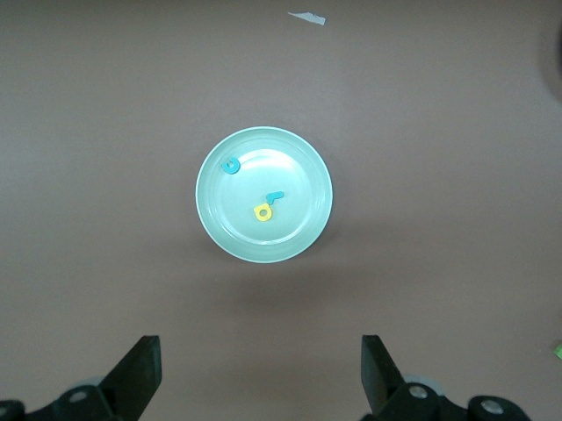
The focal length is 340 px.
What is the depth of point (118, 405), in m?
0.11
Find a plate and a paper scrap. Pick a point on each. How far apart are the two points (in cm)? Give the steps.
Plate: pixel (264, 183), depth ≈ 51.0 cm
Paper scrap: pixel (309, 17), depth ≈ 48.5 cm
Gap across the image ≈ 24.6 cm
Depth gap = 51.0 - 48.5 = 2.5 cm
Total distance = √(gap across the image² + depth gap²) = √(24.6² + 2.5²) = 24.7 cm
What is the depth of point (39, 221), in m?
0.53
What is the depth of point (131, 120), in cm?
50.5
